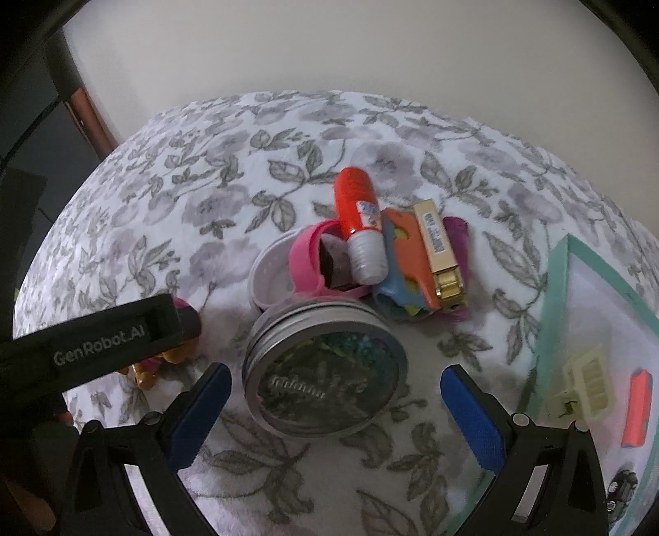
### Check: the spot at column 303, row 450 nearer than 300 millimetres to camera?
Yes

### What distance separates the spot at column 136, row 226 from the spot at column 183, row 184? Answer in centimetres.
Around 7.2 centimetres, point to point.

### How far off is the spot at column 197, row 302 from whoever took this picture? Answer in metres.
It's roughly 0.163 metres from the lens.

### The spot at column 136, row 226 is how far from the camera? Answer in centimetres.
Around 21.4 centimetres.

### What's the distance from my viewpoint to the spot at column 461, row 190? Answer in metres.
0.187 metres.

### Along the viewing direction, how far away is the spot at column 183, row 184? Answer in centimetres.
About 23.3 centimetres from the camera.

